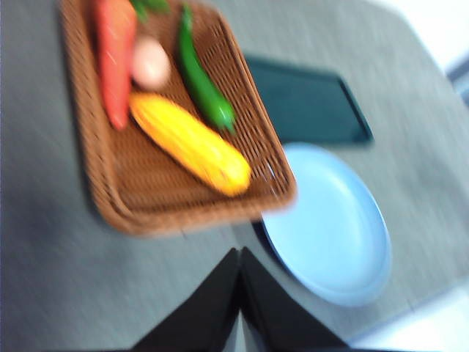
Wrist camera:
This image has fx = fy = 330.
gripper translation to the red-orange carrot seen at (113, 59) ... Left by 5 inches, up by 3 inches, forward by 10 inches
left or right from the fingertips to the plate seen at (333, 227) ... Right
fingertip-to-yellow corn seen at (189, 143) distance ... 8 inches
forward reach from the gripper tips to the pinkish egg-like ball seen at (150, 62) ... 11 inches
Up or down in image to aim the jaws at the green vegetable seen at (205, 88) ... Up
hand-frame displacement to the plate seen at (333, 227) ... Right by 5 inches, down by 6 inches, forward by 11 inches
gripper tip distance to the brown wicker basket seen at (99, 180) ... 6 inches
